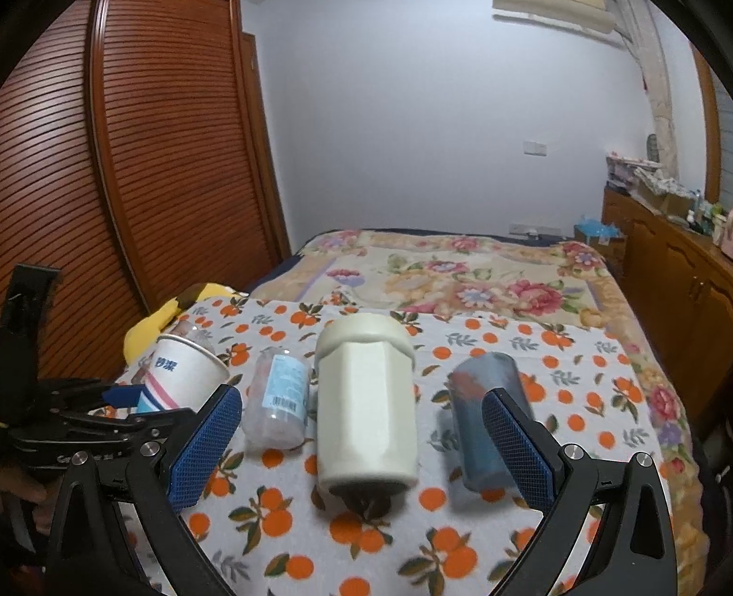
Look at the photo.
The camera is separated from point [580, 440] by 0.19 metres.
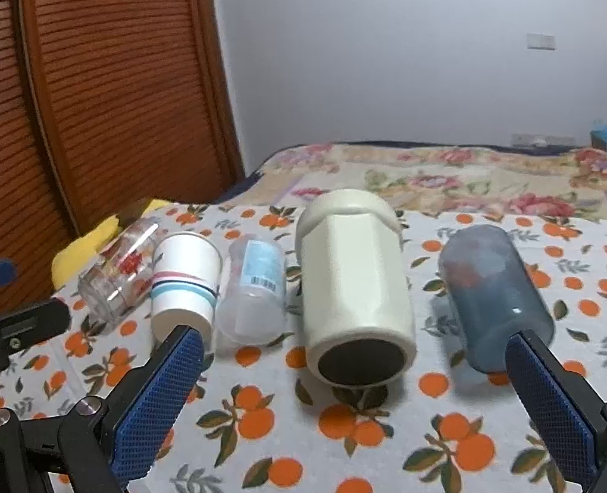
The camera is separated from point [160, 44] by 0.99 metres.
